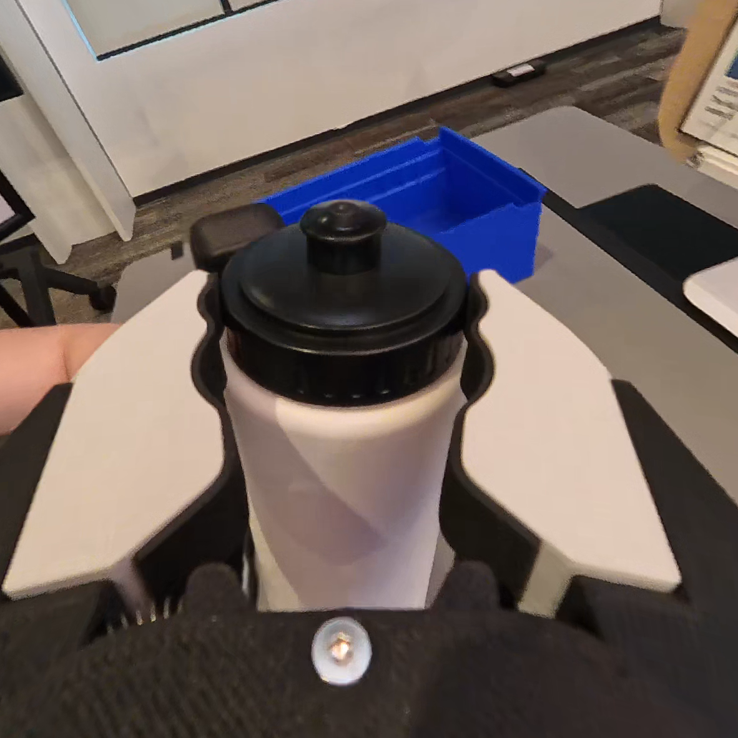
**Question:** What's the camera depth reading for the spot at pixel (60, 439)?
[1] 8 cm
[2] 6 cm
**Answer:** 1

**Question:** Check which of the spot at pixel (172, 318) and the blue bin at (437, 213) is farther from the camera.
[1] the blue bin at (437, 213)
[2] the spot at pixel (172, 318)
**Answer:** 1

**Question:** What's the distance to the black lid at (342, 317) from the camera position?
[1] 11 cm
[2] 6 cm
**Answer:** 1

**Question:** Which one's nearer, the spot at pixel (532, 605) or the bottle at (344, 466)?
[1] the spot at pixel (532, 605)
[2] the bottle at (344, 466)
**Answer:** 1

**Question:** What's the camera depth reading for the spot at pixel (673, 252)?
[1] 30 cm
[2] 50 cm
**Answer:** 2

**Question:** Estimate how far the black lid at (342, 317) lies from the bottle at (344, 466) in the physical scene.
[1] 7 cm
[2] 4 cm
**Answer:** 2

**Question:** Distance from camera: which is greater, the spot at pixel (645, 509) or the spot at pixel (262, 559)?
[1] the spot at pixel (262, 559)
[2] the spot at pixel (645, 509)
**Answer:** 1

